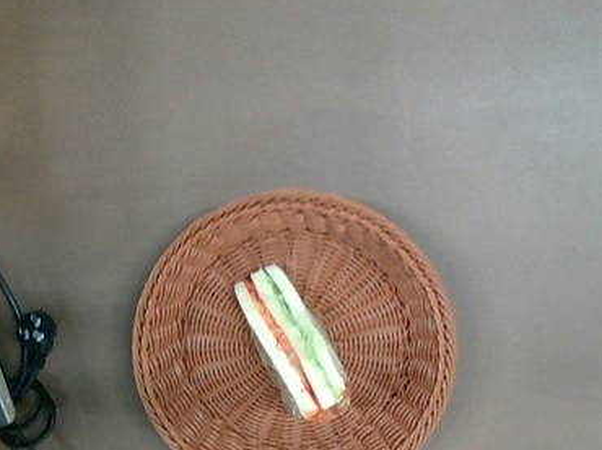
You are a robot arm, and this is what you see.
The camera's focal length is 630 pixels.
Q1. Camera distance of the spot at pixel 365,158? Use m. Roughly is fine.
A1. 0.61 meters

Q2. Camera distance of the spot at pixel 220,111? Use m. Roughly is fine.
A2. 0.61 meters

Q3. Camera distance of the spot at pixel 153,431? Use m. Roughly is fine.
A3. 0.63 meters

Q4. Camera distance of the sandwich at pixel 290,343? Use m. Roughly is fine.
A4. 0.53 meters

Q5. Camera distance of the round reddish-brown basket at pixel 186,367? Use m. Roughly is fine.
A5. 0.61 meters

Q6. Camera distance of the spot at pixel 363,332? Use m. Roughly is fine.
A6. 0.60 meters

